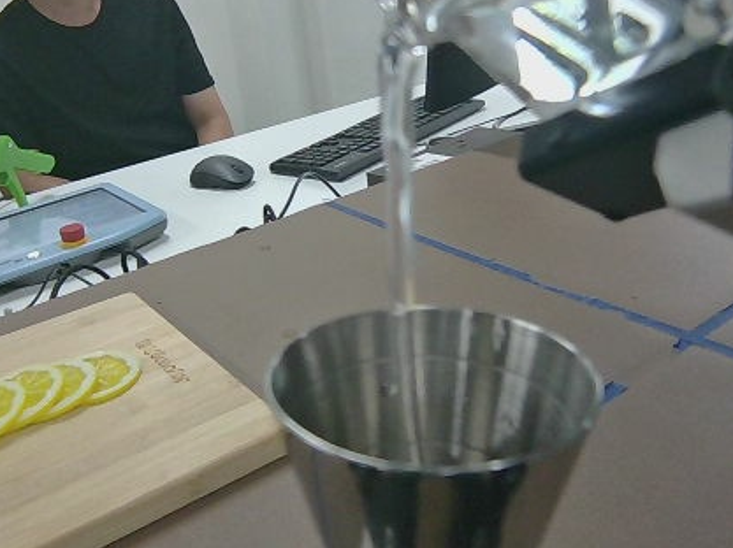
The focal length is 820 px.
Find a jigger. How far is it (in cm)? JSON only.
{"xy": [436, 424], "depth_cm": 16.8}
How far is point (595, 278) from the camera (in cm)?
59.9
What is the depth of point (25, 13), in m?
1.58
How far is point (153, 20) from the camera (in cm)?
167.1
